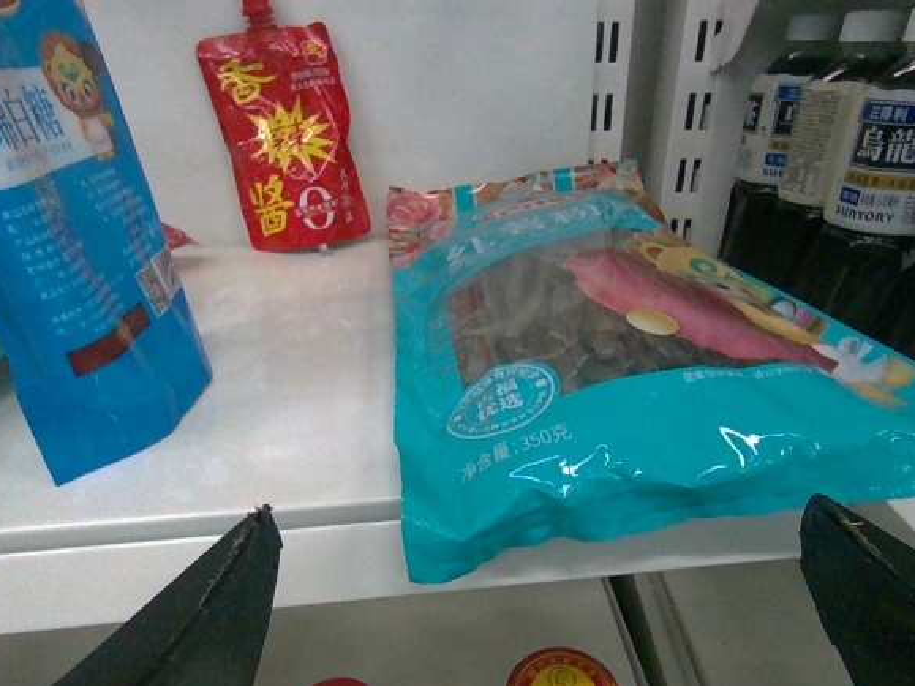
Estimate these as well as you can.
- Along the tool's pointing axis, how far past the tip is the red sauce pouch at 272,79? Reply in plain English.
- To be level with the red sauce pouch at 272,79, the gripper must still advance 419 mm.
- What's the hand-relative offset to the teal snack bag at 65,261? Reply in plain English.
- Relative to the jaws and in their own frame, the teal snack bag at 65,261 is 150 mm left, 0 mm up and 137 mm forward.
- If the end effector should aim straight at the red sauce pouch at 272,79, what in-plane move is needed? Reply in plain English.
- The planar move that aligns the end effector with the red sauce pouch at 272,79 is 150 mm left and 37 mm up.
